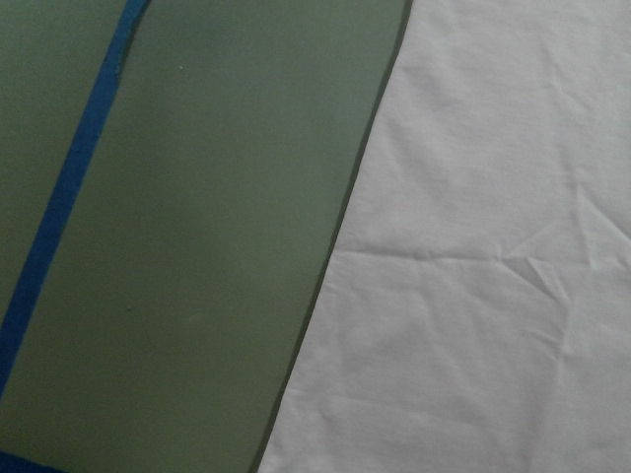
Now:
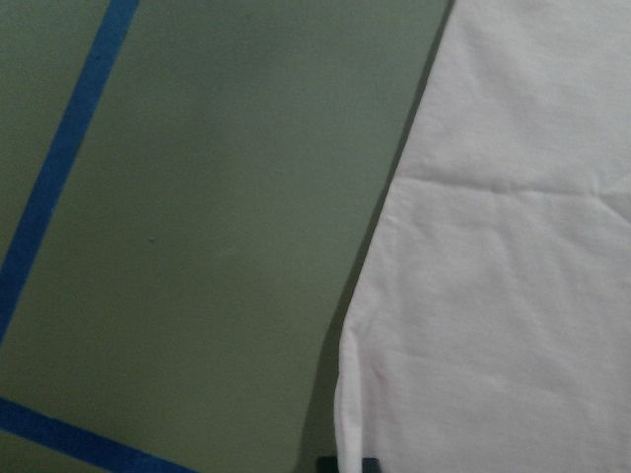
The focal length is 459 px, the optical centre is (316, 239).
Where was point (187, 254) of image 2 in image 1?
[160, 320]
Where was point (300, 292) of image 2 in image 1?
[257, 348]
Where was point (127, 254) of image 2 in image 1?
[108, 322]
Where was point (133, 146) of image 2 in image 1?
[112, 228]
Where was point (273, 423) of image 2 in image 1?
[237, 461]
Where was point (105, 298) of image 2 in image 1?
[90, 360]
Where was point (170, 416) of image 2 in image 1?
[148, 460]
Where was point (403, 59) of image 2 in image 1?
[339, 150]
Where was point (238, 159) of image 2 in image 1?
[202, 237]
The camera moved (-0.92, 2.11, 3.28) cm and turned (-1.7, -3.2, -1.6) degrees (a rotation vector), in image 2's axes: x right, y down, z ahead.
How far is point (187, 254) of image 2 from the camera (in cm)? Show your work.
Match in image 1: (160, 320)
Lens distortion: small
Corrected for the turn = (160, 320) rotated by (1.7, 3.2, 1.6) degrees = (187, 301)
Parallax in y = 301 - 254 = 47 px
Pixels from centre = 301 - 239 = 62 px
Depth = (focal length * move down - pixels from centre * move ahead) / parallax = (459 * 2.11 - 62 * 3.28) / 47 = (968.49 - 203.36) / 47 = 765.13 / 47 = 16.3 cm
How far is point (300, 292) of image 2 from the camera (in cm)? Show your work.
Match in image 1: (257, 348)
Lens distortion: small
Corrected for the turn = (257, 348) rotated by (1.7, 3.2, 1.6) degrees = (280, 332)
Parallax in y = 332 - 292 = 40 px
Pixels from centre = 332 - 239 = 93 px
Depth = (focal length * move down - pixels from centre * move ahead) / parallax = (459 * 2.11 - 93 * 3.28) / 40 = (968.49 - 305.04) / 40 = 663.45 / 40 = 16.6 cm
